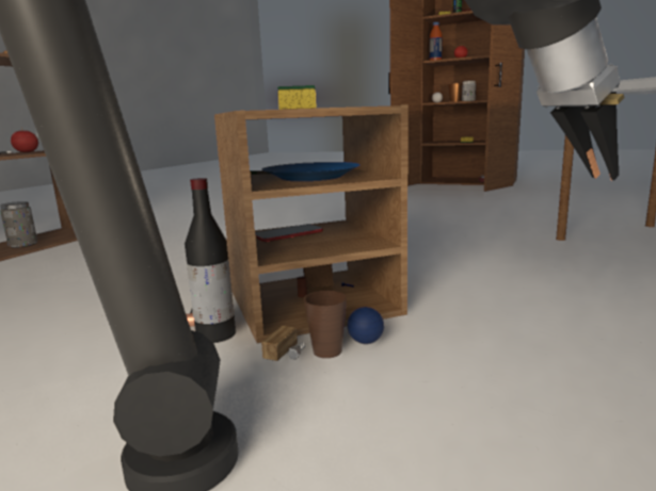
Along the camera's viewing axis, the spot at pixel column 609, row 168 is 539 mm out.
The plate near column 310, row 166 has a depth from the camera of 1052 mm.
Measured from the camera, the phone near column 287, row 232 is 1058 mm away.
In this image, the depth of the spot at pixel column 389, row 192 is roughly 954 mm.
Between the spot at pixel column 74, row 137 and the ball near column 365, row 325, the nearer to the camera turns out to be the spot at pixel column 74, row 137.
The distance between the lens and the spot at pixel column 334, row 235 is 1046 mm.
